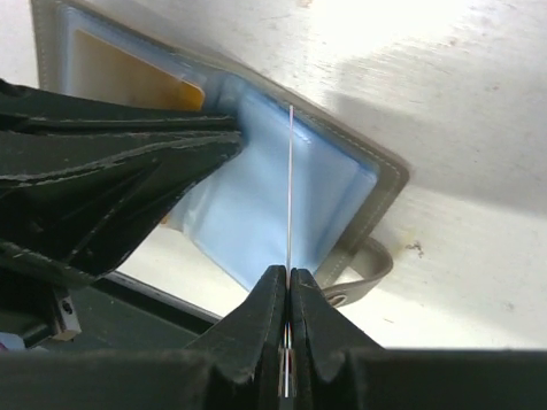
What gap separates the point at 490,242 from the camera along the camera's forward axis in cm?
17.1

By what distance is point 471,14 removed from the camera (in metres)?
0.132

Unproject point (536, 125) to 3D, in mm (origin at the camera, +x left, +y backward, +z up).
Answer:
(-84, -140, 25)

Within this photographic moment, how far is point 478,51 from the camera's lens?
0.136 m

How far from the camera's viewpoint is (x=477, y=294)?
187mm

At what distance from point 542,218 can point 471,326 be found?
6.6 cm

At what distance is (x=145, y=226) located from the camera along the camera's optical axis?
0.183m

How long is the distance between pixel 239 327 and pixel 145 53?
0.436 feet

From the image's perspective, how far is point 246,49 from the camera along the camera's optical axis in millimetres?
172

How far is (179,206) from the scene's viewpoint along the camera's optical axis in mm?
229

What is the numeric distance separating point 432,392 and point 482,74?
0.133 meters

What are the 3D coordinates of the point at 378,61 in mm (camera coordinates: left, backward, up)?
(-36, -152, 48)

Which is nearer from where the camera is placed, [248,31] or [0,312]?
[0,312]

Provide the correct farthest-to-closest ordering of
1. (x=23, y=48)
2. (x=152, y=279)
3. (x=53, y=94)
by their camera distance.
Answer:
(x=152, y=279) > (x=23, y=48) > (x=53, y=94)

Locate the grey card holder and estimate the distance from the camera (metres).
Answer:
(259,202), 0.201 metres

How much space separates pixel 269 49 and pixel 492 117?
0.268 ft

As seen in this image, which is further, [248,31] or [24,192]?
[248,31]

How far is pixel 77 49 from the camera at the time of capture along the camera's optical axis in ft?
0.642
